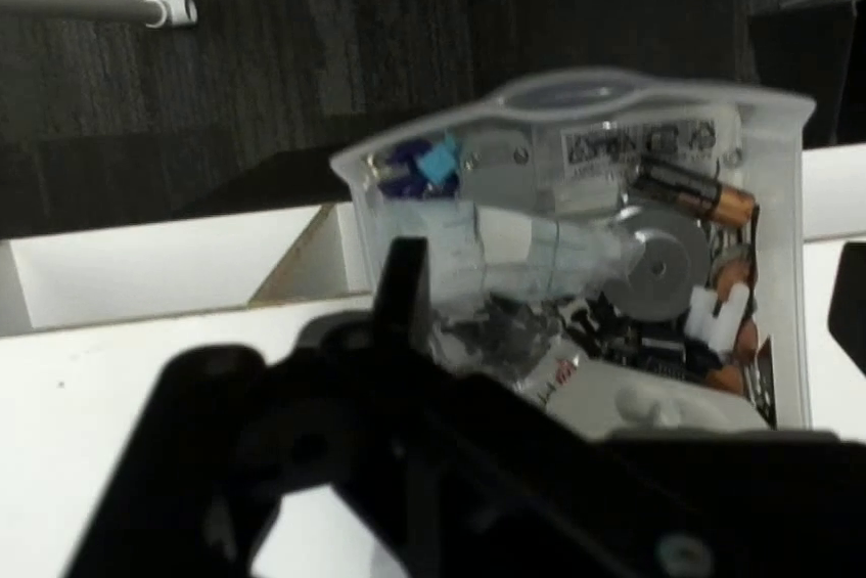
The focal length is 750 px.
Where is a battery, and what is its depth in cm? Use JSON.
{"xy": [710, 201], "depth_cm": 28.7}
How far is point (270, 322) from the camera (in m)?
0.410
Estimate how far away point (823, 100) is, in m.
1.041
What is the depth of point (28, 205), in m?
1.180
